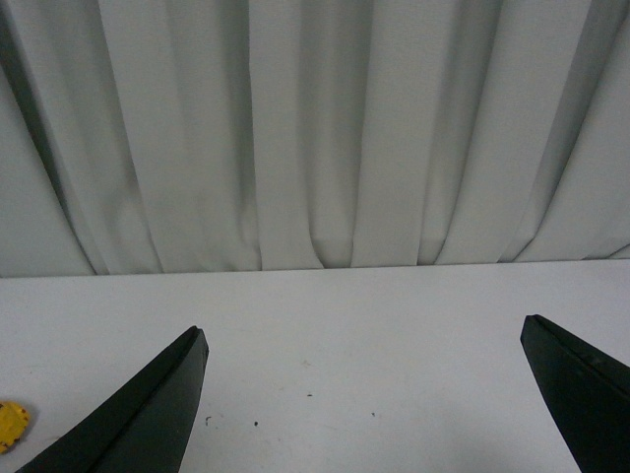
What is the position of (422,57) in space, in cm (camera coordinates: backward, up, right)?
(-38.6, 18.2, 10.6)

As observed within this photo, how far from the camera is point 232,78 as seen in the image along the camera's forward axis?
1.373 ft

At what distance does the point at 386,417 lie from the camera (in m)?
0.370

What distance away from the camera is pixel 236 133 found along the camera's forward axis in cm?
45.3

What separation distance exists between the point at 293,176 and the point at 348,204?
8.7cm

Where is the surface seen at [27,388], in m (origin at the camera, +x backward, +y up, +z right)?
(-0.401, -0.152, -0.298)

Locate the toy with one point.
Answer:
(12, 427)

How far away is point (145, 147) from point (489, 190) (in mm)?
414

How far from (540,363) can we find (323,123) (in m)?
0.397

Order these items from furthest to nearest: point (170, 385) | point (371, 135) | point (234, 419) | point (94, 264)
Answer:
point (94, 264)
point (371, 135)
point (234, 419)
point (170, 385)

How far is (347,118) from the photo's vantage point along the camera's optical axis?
0.448 m

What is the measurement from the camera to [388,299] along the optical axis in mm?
521

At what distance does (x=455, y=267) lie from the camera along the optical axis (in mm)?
578

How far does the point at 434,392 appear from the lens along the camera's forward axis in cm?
39.4

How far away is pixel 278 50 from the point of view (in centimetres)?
38.5

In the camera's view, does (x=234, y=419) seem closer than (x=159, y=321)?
Yes

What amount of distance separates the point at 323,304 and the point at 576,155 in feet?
1.169
